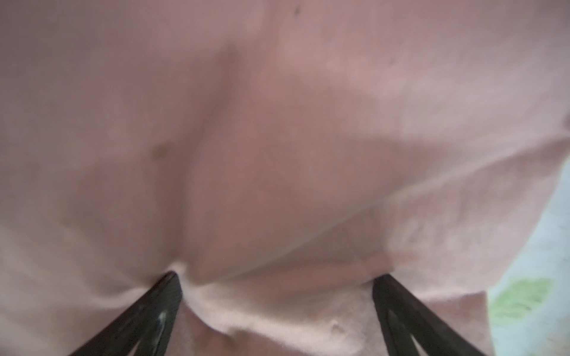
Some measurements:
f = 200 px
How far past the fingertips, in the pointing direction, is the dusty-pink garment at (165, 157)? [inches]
0.9 inches
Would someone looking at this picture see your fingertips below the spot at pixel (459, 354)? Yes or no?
no
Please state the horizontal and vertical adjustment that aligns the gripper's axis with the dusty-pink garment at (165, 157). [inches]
left by 1.9 inches, then up by 2.1 inches
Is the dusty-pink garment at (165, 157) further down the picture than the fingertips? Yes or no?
no
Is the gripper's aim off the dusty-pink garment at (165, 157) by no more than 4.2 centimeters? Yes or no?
no
